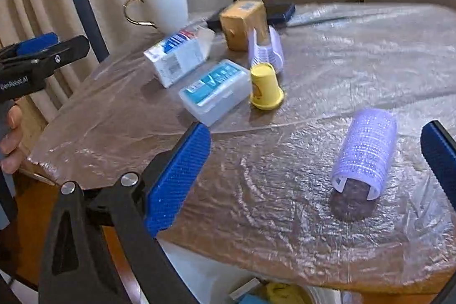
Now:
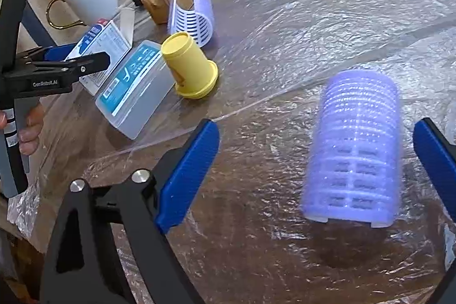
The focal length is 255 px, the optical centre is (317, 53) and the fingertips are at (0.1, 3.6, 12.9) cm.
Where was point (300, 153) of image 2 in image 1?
[332, 153]
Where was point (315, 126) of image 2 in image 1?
[344, 139]
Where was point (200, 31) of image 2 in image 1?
[273, 65]
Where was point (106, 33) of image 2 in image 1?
[190, 43]
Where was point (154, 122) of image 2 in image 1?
[228, 118]
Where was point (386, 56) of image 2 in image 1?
[395, 107]
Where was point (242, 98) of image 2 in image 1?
[298, 116]
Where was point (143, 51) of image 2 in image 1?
[226, 67]
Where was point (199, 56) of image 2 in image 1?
[275, 82]
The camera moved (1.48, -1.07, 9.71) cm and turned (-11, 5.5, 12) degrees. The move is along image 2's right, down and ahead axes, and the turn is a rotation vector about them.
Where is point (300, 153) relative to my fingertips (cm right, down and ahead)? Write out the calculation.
Match in image 1: (332, 153)
Lens distortion: small
Corrected for the turn = (332, 153) rotated by (11, -5.5, -12) degrees = (322, 97)
Disparity in y = 97 - 153 = -56 px
Pixels from centre = 97 - 53 = 44 px
Depth = (focal length * move down - pixels from centre * move ahead) / disparity = (255 * (-1.07) - 44 * 9.71) / (-56) = (-272.85 - 427.24) / (-56) = -700.09 / (-56) = 12.5 cm
Right of the camera: about -0.9 cm
Down from the camera: about 5.1 cm
From the fingertips = (right, down, depth) - fingertips = (-0.9, 5.1, 12.5) - (0.1, 3.6, 12.9) = (-1.0, 1.5, -0.4) cm
Between the fingers? maybe
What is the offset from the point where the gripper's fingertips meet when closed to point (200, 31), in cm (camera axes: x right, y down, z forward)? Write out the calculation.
Match in image 1: (273, 65)
Lens distortion: too large to triangulate
Depth: about 20.3 cm
Right of the camera: about -10.1 cm
Down from the camera: about -1.9 cm
From the fingertips = (right, down, depth) - fingertips = (-10.1, -1.9, 20.3) - (0.1, 3.6, 12.9) = (-10.2, -5.5, 7.4) cm
Between the fingers? no
